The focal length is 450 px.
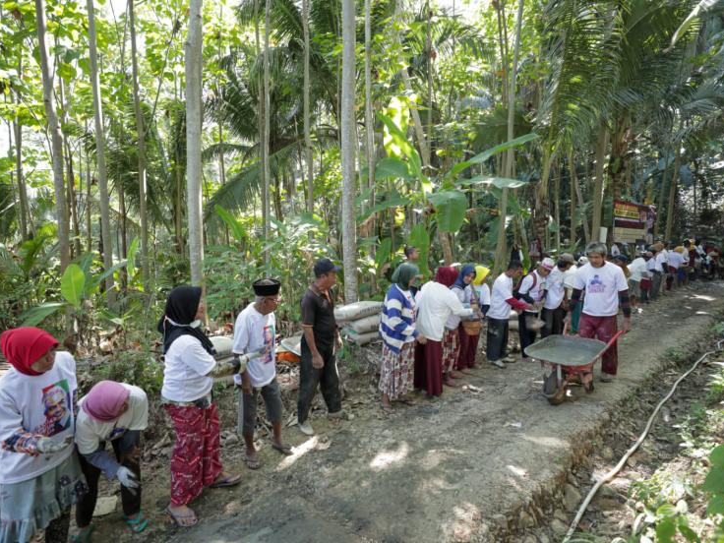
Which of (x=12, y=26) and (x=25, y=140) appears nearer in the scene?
(x=12, y=26)

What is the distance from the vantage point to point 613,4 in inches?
295

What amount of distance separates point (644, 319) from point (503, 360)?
4.80 metres

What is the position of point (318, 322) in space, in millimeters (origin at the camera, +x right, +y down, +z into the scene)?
(-425, 489, 4306)

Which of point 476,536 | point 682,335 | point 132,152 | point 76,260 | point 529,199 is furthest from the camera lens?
point 529,199

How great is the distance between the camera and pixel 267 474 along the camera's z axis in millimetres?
3758

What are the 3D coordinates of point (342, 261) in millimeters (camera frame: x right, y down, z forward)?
(-283, -153, 6518)

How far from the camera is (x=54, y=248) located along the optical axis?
6298 mm

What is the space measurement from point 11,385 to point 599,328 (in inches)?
235

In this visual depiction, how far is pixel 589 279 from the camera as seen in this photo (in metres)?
5.69

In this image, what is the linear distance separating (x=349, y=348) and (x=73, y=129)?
764 cm

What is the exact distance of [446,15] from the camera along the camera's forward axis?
9480 mm

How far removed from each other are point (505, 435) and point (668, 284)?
1172cm

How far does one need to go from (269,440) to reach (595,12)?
26.1 feet

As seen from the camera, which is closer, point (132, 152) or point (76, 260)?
point (76, 260)

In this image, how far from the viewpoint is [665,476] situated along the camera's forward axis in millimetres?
3521

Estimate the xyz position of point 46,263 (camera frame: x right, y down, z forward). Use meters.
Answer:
(-4.16, -0.11, 5.85)

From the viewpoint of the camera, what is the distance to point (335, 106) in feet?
33.8

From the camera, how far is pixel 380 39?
21.7ft

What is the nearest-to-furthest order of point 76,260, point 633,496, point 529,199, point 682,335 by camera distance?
point 633,496 → point 76,260 → point 682,335 → point 529,199

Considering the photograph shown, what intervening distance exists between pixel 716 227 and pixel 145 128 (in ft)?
82.7

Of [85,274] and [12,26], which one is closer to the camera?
[85,274]

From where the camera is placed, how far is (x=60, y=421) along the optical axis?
264 cm
